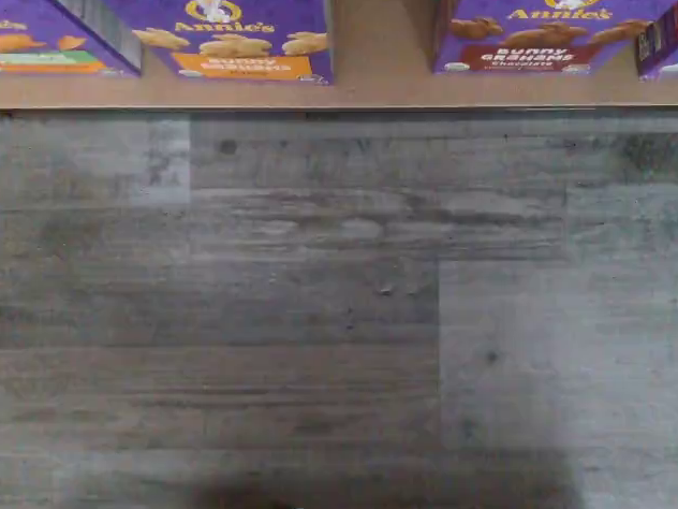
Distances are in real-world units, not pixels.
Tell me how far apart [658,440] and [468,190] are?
306 mm

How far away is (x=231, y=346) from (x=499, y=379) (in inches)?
10.55

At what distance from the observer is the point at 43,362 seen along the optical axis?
65.2 centimetres

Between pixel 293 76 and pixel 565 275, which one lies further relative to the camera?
pixel 565 275

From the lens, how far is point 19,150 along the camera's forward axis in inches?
25.92

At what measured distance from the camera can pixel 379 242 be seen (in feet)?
2.11

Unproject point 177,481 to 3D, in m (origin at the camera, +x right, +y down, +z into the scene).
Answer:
(-0.160, 0.225, 0.644)

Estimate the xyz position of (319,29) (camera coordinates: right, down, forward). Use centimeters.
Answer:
(-1.3, -15.1, 44.1)

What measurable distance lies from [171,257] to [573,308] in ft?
1.32

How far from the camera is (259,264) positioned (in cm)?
64.6

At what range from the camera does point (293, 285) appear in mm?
644

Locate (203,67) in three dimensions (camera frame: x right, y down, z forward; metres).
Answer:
(-0.109, -0.151, 0.529)

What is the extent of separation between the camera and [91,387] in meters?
0.65

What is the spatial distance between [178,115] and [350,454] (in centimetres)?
37.8

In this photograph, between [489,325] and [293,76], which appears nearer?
[293,76]

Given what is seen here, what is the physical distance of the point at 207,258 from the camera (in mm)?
648

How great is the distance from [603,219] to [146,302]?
459 millimetres

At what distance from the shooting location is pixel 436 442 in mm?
636

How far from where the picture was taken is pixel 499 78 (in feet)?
1.88

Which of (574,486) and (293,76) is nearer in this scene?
(293,76)

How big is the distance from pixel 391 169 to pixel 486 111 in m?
0.11
